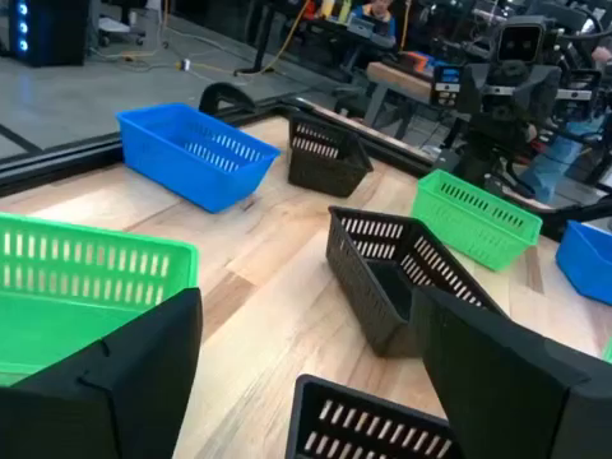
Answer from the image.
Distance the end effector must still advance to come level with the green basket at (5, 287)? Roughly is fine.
15cm from the fingertips.
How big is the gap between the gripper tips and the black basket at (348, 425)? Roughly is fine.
About 15cm.
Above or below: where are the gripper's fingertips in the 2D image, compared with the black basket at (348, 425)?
In the 2D image, the gripper's fingertips are above the black basket at (348, 425).
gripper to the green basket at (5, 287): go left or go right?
Left.
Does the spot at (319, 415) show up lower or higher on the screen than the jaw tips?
The spot at (319, 415) is lower in the image.
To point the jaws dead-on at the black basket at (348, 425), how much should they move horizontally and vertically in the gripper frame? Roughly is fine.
Move the gripper 3cm right and 12cm down.
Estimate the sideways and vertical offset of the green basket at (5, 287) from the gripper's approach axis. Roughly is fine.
Move the gripper 19cm left and 7cm down.
